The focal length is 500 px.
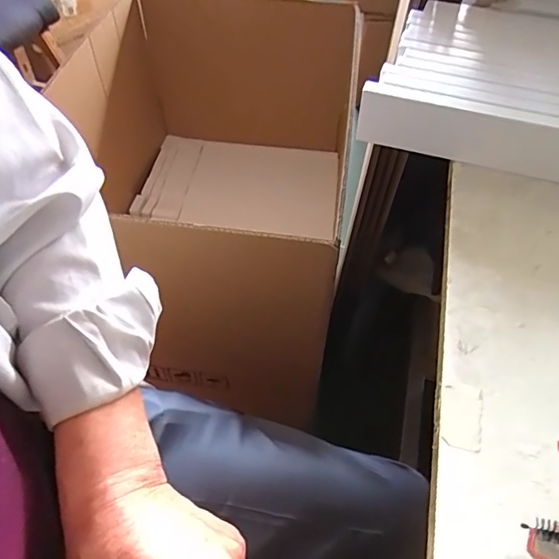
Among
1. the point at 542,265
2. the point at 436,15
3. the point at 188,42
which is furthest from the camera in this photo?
the point at 188,42

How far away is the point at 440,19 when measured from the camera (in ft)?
1.79

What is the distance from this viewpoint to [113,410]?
0.29m

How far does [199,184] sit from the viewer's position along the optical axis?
132.9 centimetres

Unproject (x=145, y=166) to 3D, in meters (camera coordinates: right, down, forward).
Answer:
(-0.308, -0.260, 1.167)

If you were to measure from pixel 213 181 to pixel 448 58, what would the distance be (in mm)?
860

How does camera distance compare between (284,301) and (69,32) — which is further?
(69,32)

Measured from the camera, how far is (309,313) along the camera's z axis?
1.921 ft

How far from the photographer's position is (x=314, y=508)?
0.40 meters

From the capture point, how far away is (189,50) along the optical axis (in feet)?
3.32

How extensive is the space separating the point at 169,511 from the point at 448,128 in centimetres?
37.6

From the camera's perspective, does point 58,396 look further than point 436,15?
No

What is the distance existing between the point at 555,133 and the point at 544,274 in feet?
0.40

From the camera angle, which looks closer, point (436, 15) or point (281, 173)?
point (436, 15)

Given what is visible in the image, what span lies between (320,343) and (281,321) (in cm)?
5.7

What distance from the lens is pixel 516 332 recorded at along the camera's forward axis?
0.34 meters

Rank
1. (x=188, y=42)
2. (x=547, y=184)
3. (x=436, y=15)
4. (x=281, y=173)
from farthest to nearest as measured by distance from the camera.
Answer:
(x=281, y=173) > (x=188, y=42) > (x=436, y=15) > (x=547, y=184)

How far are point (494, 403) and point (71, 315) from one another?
0.27 m

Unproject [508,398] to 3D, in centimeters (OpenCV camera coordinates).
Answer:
(14.6, 7.6, 30.9)

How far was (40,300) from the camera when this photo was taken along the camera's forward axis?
0.30m

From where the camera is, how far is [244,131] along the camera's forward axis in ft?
3.64

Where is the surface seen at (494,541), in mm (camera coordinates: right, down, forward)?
(114, 139, 253)

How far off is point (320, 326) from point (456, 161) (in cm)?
24.3
